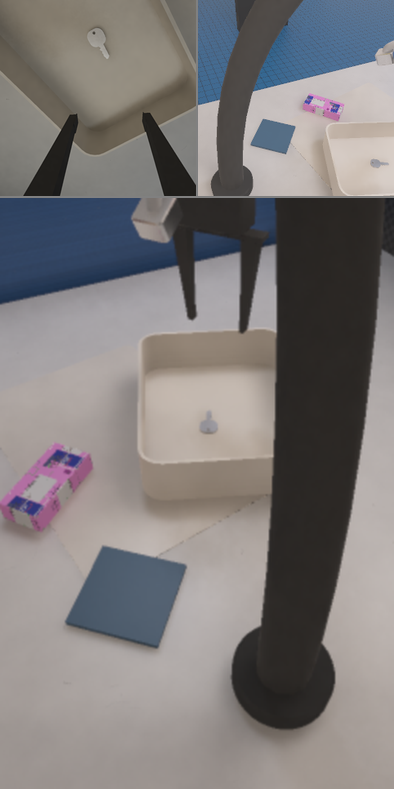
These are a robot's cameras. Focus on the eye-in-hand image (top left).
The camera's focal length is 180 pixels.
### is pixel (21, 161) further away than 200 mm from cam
yes

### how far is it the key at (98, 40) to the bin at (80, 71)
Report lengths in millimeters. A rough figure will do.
I'd say 55 mm.

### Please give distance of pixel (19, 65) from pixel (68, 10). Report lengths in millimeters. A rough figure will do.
I'd say 103 mm.

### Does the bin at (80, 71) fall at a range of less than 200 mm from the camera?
no

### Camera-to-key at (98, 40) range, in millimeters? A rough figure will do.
Maybe 257 mm.

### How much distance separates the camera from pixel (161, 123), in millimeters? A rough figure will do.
254 mm, roughly.

